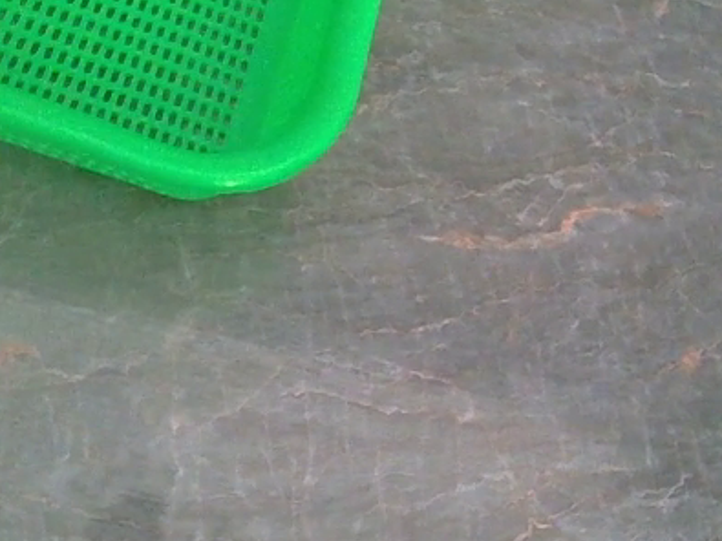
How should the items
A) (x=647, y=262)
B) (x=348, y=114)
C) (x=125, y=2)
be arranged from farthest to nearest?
(x=647, y=262), (x=125, y=2), (x=348, y=114)

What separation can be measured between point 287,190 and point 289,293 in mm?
58

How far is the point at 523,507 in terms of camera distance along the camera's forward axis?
37.3cm

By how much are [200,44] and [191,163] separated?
152 millimetres

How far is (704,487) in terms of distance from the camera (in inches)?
16.20

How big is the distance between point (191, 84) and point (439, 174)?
146mm

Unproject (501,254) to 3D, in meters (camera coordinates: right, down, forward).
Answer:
(0.082, -0.009, 0.421)

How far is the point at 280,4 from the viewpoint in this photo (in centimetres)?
42.2

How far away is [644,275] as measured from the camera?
448 millimetres

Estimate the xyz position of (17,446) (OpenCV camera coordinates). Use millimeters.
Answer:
(-152, 78, 312)

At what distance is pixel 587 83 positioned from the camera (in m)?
0.48

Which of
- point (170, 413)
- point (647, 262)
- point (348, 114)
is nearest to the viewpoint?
point (348, 114)

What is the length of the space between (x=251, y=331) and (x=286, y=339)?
0.059ft

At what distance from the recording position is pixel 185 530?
0.32 metres

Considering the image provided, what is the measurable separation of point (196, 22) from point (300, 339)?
7.17 inches

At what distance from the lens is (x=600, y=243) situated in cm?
44.5

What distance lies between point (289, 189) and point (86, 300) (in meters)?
0.12

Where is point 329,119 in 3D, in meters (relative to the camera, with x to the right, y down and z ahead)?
(-0.013, -0.061, 0.298)

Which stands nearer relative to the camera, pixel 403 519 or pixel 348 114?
pixel 348 114

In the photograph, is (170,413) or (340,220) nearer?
(170,413)

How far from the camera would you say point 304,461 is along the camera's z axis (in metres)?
0.35

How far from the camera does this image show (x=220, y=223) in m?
0.38

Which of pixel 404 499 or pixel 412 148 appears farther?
pixel 412 148
